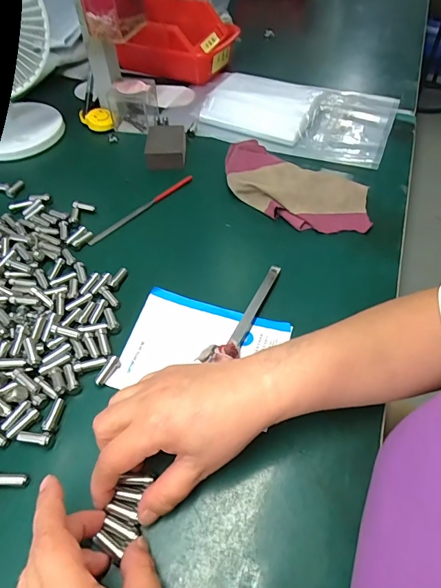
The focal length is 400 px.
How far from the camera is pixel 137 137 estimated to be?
59.2cm

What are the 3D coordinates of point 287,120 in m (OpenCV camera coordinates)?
(0.092, -0.240, 0.552)

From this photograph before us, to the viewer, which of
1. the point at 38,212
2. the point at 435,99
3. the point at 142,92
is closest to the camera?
the point at 38,212

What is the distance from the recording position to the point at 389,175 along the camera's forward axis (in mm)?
509

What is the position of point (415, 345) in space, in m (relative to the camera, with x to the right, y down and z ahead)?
(0.145, 0.038, 0.296)

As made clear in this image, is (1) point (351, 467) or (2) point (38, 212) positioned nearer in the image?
(1) point (351, 467)

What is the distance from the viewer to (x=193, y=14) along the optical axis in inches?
28.94

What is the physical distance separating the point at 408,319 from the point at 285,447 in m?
0.137

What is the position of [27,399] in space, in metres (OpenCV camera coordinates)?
(-0.154, 0.085, 0.324)

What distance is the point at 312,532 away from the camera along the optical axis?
0.267 metres

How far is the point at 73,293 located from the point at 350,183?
0.329m

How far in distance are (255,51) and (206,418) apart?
0.946 metres

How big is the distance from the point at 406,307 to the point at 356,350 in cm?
6.5

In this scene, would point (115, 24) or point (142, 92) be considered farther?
point (142, 92)

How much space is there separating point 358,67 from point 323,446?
0.713 metres

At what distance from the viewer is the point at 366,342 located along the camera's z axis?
0.297m

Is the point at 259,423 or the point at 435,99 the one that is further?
the point at 435,99

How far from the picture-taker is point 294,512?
27.4 cm

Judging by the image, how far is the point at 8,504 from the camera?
287mm

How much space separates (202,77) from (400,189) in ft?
1.348

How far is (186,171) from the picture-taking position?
54.1cm

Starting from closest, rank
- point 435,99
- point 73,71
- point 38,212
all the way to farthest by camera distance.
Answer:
point 38,212 → point 73,71 → point 435,99

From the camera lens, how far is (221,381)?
27.3 cm
